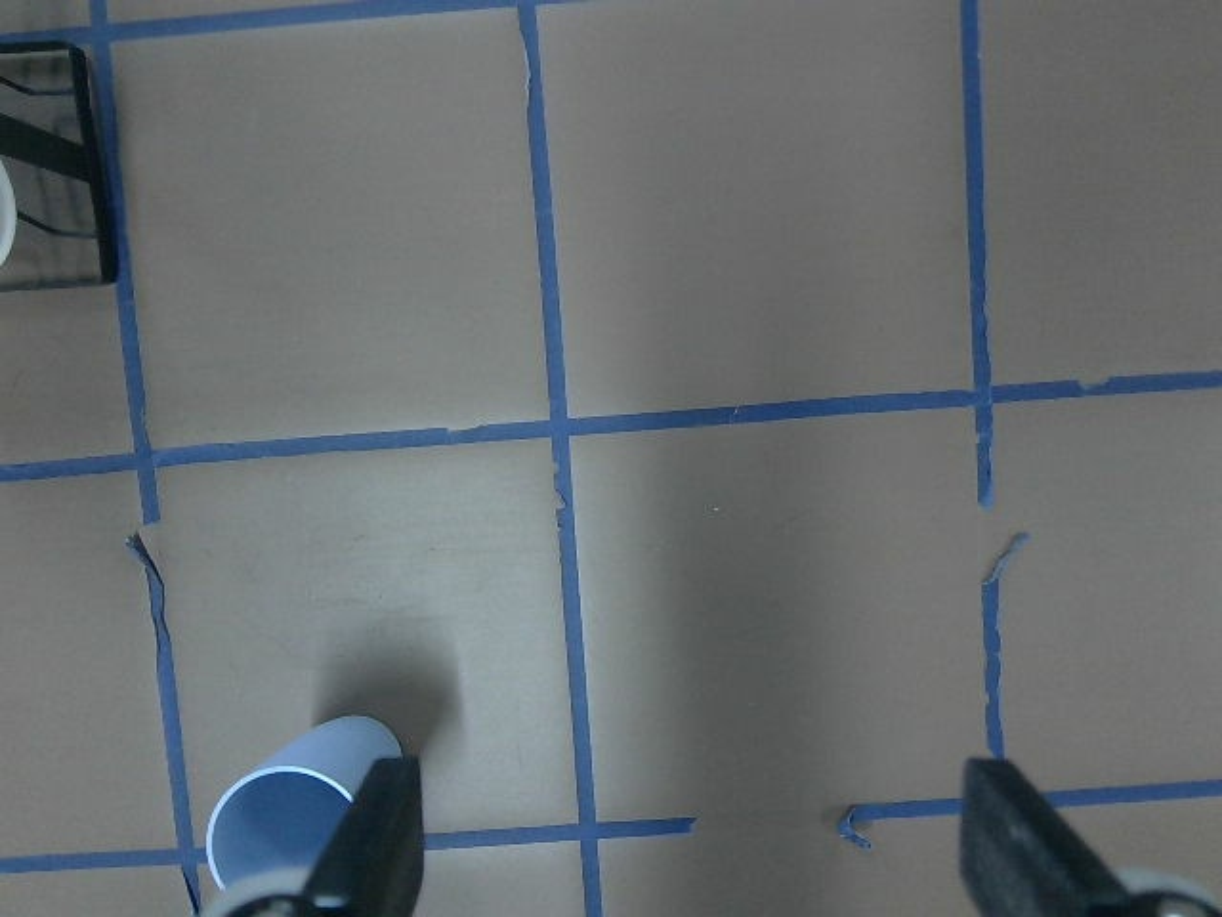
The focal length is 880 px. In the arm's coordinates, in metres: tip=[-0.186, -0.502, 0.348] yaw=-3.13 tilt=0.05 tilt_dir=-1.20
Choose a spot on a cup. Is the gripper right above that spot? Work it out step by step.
Cup: pixel (277, 816)
Going straight down, the gripper lands at: (648, 523)
Error right in the picture ~ -0.200 m
Error up in the picture ~ -0.149 m
Picture right, in the arm's axes = (cos(yaw), sin(yaw)) = (cos(-3.13), sin(-3.13)) = (-1.000, -0.012)
Picture up, in the arm's axes = (-sin(yaw), cos(yaw)) = (0.012, -1.000)
Move = error right * picture right + error up * picture up = -0.200 * (-1.000, -0.012) + (-0.149) * (0.012, -1.000) = (0.198, 0.151) m
New position = tip + move = (-0.186, -0.502) + (0.198, 0.151) = (0.012, -0.351) m
Distance to move = sqrt(0.198**2 + 0.151**2) = 0.249 m
Lined up (within 0.02 m)? 0.249 >= 0.02, so no
